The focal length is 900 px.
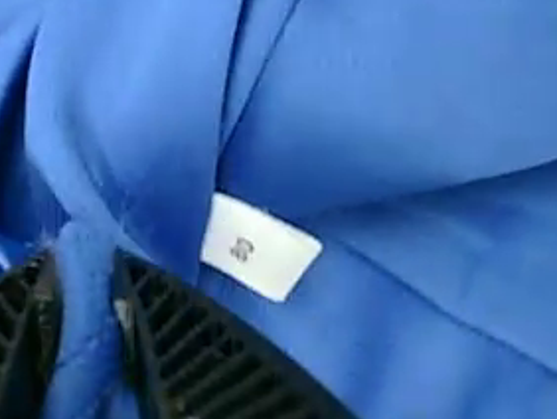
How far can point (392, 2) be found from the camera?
14.1cm

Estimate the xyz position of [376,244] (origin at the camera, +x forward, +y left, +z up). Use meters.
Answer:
(0.162, -0.017, -0.006)

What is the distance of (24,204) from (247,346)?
2.20 inches

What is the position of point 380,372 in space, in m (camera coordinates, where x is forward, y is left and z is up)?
(0.170, -0.018, -0.029)

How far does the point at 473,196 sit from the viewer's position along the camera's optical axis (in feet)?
0.532

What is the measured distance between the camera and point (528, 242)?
0.167 meters

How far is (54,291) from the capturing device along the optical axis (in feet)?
0.391

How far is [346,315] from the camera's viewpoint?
16.6cm

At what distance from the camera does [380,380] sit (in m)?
0.171

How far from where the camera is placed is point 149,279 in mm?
122

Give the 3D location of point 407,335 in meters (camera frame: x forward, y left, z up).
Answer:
(0.169, -0.022, -0.022)

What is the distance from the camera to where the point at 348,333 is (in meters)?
0.167

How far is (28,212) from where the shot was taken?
14.6cm
